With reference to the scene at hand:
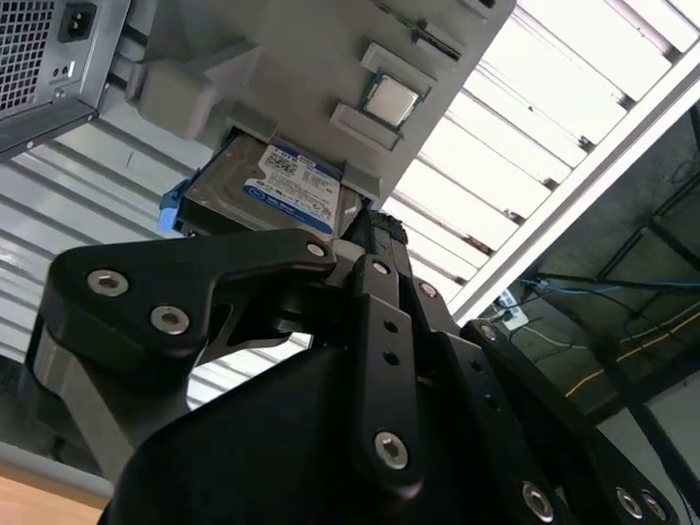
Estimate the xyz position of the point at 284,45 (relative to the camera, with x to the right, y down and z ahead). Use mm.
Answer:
(-46, -156, 313)

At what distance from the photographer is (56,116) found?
0.996 feet

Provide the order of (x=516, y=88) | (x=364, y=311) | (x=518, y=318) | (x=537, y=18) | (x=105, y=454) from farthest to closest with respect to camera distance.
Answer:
(x=518, y=318)
(x=516, y=88)
(x=537, y=18)
(x=364, y=311)
(x=105, y=454)

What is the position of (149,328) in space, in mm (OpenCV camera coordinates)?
(-32, 11, 69)

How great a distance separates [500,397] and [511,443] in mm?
13

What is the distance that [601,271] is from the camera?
4.433ft

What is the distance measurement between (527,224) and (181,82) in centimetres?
30.9

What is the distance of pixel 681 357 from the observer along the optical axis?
1458 millimetres

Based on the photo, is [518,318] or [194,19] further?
[518,318]

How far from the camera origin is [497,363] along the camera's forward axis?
0.108 metres

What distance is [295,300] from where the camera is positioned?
10.7 cm

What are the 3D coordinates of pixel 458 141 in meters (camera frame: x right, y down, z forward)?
(0.090, -0.097, 0.353)

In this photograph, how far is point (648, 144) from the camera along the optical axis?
0.344 m

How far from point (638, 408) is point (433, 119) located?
134.0 centimetres

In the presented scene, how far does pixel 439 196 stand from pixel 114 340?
340mm

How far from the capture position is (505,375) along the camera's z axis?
0.105 meters

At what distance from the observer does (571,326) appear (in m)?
1.452

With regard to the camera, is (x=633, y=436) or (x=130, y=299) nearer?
(x=130, y=299)

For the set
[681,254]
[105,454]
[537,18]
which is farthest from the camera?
[681,254]

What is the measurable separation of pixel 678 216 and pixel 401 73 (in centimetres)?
129.6

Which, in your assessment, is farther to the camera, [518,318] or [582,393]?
[582,393]

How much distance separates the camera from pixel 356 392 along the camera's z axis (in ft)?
0.235

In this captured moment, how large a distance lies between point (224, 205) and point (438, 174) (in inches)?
8.01
